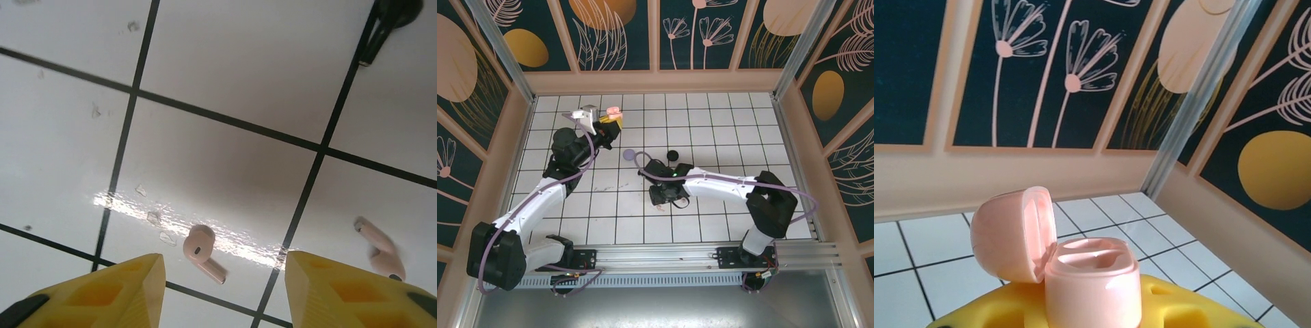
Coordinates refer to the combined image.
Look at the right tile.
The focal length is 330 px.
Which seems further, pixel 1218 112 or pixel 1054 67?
pixel 1218 112

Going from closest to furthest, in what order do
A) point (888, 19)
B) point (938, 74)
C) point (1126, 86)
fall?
point (888, 19) → point (938, 74) → point (1126, 86)

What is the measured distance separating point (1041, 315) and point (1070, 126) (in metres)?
0.60

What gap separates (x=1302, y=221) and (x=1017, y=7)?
68.9 centimetres

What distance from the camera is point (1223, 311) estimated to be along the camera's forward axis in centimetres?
6.7

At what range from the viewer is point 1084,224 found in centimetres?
66.2

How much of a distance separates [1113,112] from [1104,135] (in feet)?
0.18

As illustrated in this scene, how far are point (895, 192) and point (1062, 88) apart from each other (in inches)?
12.65

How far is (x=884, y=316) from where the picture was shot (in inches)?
14.16

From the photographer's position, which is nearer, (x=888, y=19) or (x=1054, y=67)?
(x=888, y=19)

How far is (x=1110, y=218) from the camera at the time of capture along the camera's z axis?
72.0cm

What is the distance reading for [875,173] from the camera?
0.47 metres

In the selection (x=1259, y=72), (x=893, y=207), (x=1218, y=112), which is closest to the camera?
(x=893, y=207)

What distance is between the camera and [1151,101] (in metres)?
0.77

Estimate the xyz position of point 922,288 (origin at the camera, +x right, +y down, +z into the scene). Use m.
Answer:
(-0.215, 0.158, 0.407)

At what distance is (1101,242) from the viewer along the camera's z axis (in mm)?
90

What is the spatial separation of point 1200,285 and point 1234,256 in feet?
0.69

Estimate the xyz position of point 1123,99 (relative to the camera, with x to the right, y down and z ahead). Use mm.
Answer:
(67, -137, 706)

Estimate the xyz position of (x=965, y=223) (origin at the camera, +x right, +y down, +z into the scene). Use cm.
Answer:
(-21.0, 9.8, 53.9)

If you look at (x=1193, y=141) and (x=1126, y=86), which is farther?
(x=1193, y=141)

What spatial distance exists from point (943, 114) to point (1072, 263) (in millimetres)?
469

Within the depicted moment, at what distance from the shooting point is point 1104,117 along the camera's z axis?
702 millimetres

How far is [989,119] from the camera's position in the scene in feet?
1.75
